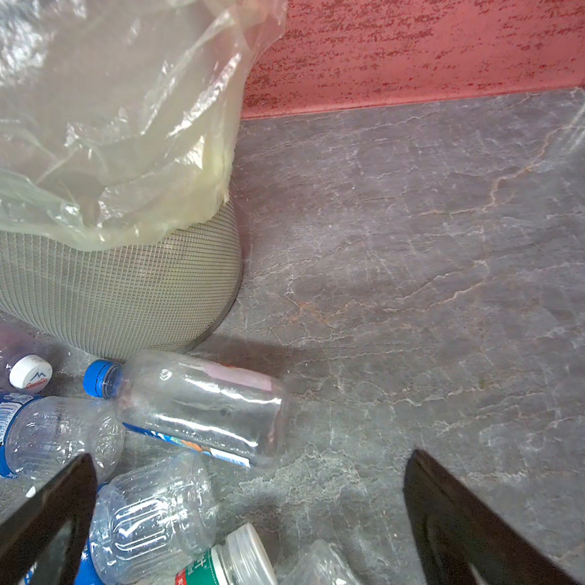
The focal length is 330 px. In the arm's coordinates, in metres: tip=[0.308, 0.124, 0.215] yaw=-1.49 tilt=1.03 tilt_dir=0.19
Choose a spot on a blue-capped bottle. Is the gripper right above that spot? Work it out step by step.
Blue-capped bottle: pixel (198, 405)
Going straight down, the gripper lands at: (291, 491)
Gap right in the picture ≈ -0.062 m
Gap up in the picture ≈ 0.053 m
Picture right, in the arm's axes = (cos(yaw), sin(yaw)) = (cos(-1.49), sin(-1.49)) = (0.081, -0.997)
Picture up, in the arm's axes = (-sin(yaw), cos(yaw)) = (0.997, 0.081)
Move = gap right × picture right + gap up × picture up = -0.062 × (0.081, -0.997) + 0.053 × (0.997, 0.081) = (0.048, 0.066) m
Target = tip + move = (0.308, 0.124) + (0.048, 0.066) = (0.356, 0.190) m
Distance to move = √(0.048² + 0.066²) = 0.082 m
Lined up (within 0.02 m)? 0.082 ≥ 0.02, so no
